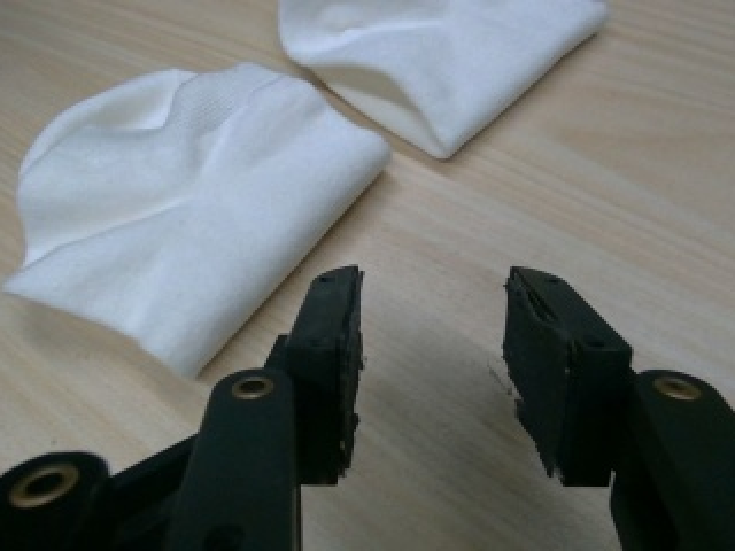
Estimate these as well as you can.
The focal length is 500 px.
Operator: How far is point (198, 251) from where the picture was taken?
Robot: Roughly 134 mm from the viewpoint.
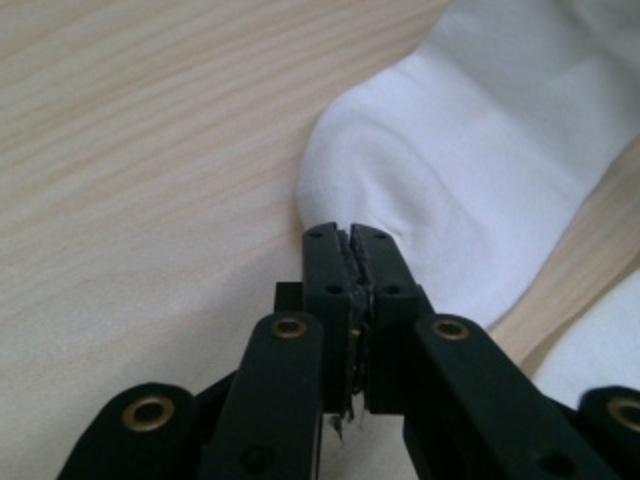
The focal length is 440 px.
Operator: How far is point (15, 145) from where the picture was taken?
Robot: Roughly 122 mm from the viewpoint.
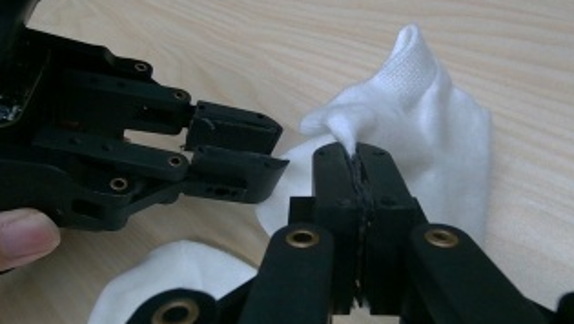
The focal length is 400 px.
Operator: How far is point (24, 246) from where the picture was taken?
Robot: Roughly 132 mm from the viewpoint.
